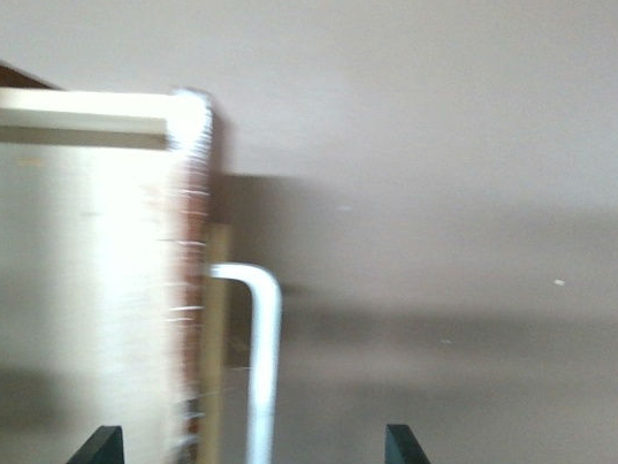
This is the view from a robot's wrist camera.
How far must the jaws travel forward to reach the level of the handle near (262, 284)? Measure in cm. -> 9.0
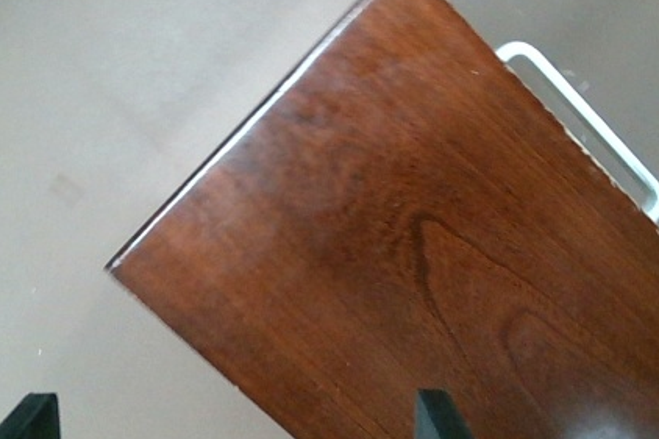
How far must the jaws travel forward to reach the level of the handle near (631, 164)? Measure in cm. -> 26.2
